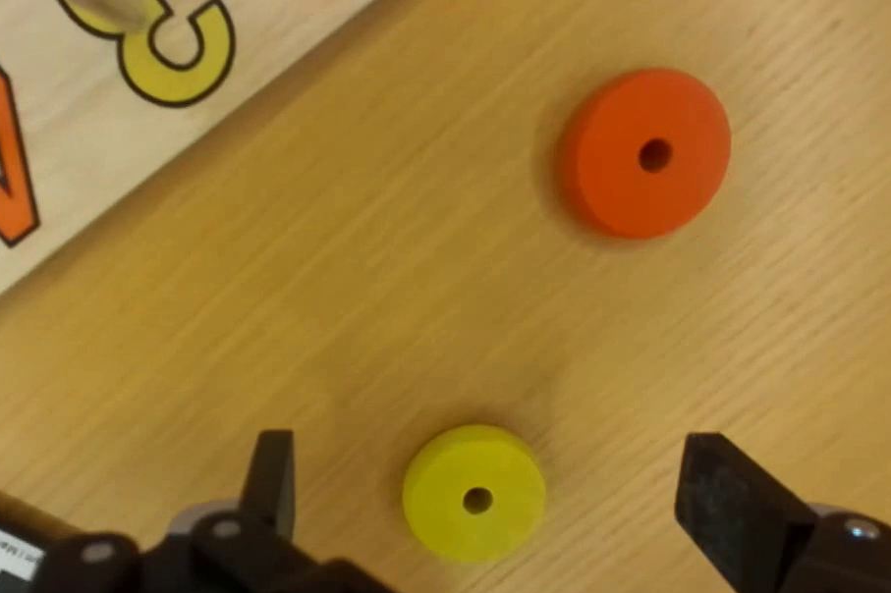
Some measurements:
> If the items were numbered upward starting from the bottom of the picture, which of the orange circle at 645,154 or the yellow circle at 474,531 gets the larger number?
The orange circle.
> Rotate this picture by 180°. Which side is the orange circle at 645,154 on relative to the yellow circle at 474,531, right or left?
Left.
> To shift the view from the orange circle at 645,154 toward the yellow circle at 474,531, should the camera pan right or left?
Left.
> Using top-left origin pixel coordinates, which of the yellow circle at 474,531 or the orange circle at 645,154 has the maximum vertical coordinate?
The yellow circle.
